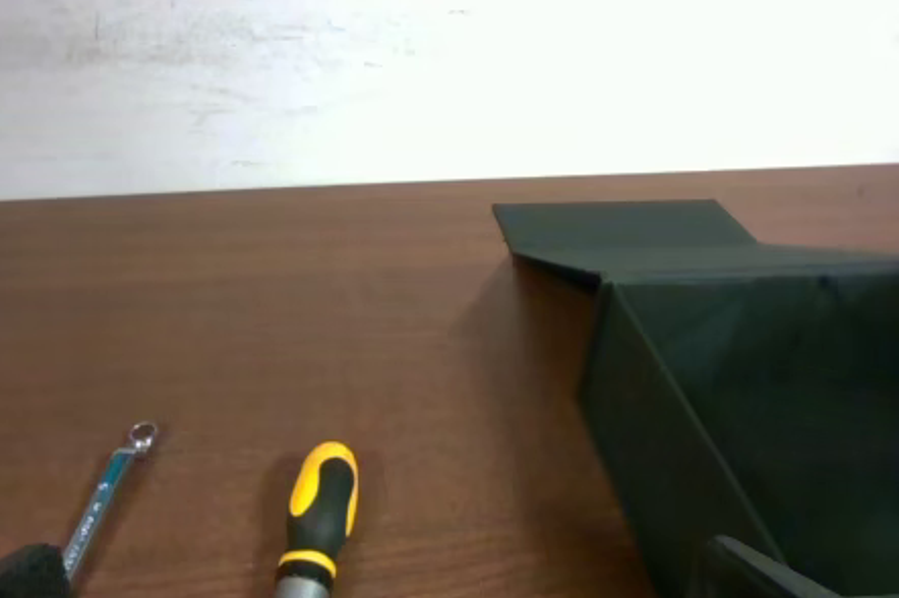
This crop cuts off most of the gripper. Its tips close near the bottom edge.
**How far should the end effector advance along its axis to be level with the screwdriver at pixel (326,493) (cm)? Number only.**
16.3

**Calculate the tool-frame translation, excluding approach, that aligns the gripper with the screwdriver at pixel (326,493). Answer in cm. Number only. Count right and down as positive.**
(-2.5, 11.6)

